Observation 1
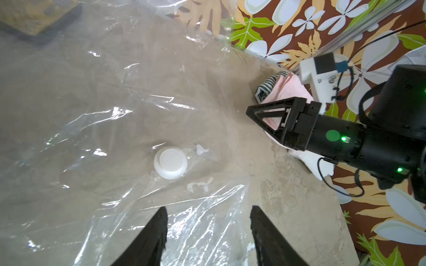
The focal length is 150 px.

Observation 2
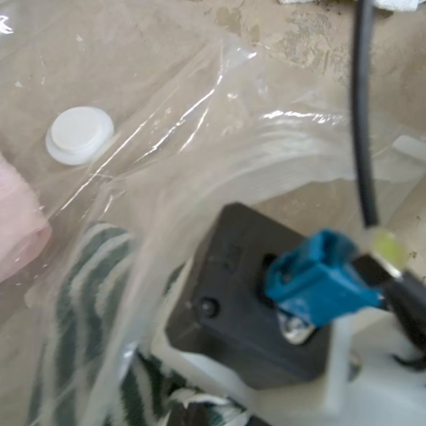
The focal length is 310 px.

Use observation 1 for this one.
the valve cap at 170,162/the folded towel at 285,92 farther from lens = the folded towel
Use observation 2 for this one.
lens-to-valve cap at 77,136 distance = 10.6 inches
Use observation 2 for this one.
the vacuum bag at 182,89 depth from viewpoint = 11.2 inches
